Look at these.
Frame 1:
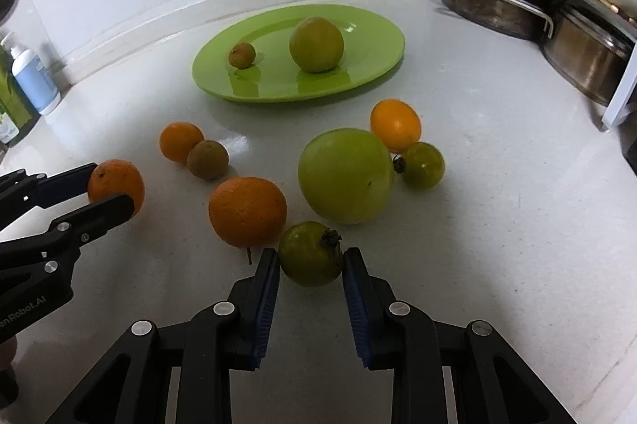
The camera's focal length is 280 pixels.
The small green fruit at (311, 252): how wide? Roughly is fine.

3 centimeters

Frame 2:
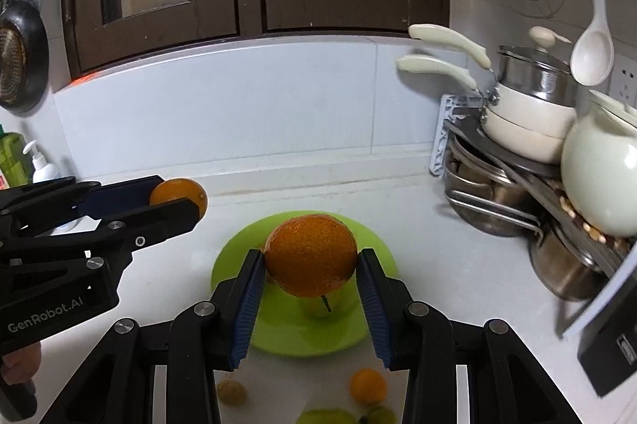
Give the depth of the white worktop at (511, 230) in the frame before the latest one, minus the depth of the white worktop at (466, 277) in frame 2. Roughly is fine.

-18 centimeters

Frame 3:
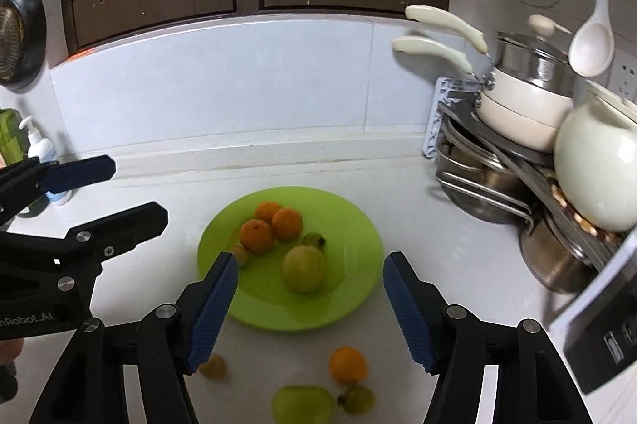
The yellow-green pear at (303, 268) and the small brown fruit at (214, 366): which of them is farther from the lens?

The yellow-green pear

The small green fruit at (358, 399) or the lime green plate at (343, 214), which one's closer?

The small green fruit

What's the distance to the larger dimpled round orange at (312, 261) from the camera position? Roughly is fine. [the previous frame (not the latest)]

11 centimeters

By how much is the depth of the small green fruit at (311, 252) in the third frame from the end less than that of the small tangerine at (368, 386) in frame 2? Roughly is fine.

8 centimeters

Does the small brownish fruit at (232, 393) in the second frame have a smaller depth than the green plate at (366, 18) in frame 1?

Yes

